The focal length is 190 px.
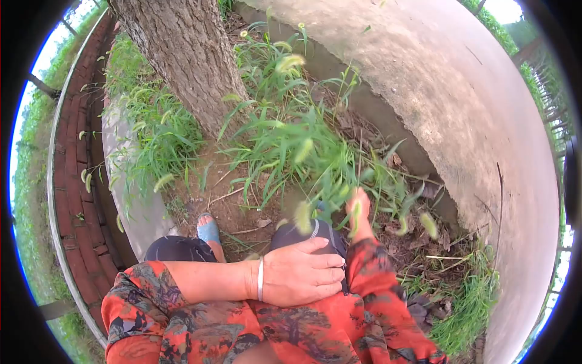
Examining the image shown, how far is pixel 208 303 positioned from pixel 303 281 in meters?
0.130

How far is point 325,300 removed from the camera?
0.191 metres

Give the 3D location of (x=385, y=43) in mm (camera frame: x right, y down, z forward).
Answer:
(392, -605, 570)

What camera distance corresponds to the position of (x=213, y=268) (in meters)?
0.215

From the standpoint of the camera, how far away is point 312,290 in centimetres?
20.0

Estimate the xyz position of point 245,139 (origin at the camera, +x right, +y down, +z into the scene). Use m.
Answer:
(-0.168, -0.149, 0.603)

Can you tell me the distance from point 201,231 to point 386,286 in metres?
0.632

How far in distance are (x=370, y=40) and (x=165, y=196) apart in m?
1.112

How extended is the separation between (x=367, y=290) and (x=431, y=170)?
46.7 centimetres

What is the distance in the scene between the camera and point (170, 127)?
0.539m

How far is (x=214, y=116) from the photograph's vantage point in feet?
1.357

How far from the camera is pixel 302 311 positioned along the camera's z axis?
0.588 feet

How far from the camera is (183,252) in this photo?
28.8cm

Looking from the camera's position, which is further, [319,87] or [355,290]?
[319,87]

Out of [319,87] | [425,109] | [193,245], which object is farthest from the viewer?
[319,87]

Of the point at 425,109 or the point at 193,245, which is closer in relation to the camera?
the point at 193,245

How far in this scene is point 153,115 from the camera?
50.8cm

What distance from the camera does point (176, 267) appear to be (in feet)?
0.662

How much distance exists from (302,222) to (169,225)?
69.1cm

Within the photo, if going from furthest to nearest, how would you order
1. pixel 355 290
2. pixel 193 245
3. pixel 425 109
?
pixel 425 109 → pixel 193 245 → pixel 355 290

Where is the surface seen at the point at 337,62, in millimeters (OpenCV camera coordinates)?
(158, -450, 577)

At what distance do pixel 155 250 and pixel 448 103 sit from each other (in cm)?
103.7

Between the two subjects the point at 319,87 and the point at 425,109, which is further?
the point at 319,87
